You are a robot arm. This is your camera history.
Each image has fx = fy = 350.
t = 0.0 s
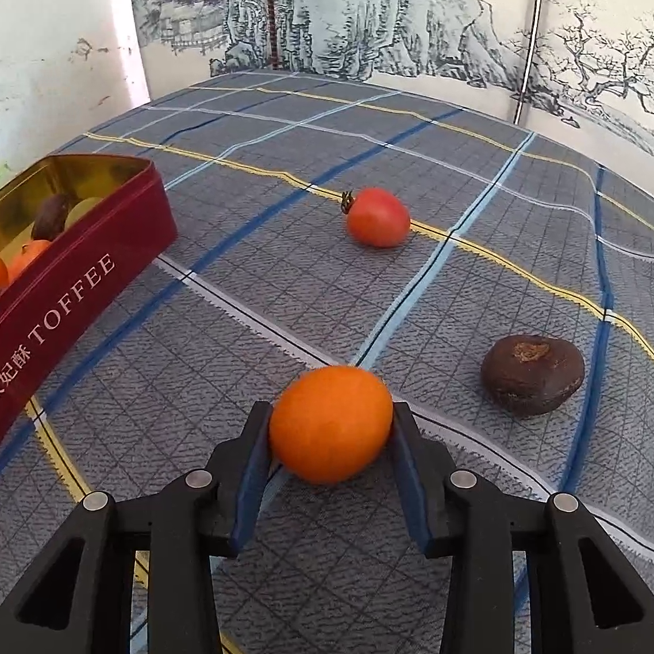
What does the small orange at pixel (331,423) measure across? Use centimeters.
4.0 centimeters.
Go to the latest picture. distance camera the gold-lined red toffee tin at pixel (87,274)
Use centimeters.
14.6 centimeters.
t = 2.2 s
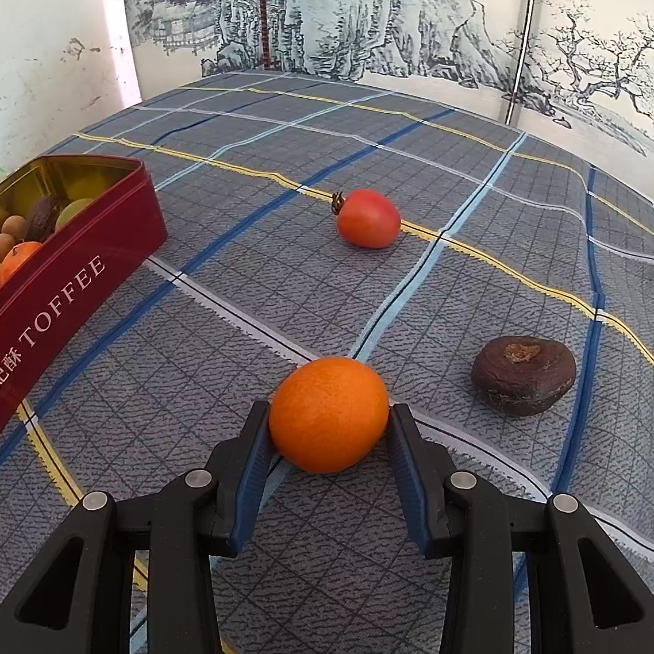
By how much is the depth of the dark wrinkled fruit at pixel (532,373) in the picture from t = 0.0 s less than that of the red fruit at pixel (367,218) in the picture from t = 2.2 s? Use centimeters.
6.5 centimeters.
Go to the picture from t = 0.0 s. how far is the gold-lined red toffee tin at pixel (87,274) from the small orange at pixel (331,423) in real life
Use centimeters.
14.1 centimeters.
